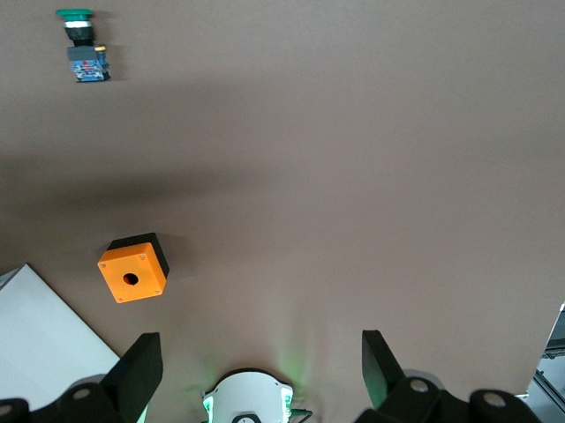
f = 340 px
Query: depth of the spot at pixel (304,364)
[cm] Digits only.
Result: 72
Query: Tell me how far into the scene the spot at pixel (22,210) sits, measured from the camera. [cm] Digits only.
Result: 51
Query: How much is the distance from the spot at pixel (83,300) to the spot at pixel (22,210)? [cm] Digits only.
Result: 18
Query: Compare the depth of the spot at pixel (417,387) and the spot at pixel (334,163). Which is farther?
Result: spot at pixel (334,163)
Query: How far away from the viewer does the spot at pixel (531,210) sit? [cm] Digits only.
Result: 61
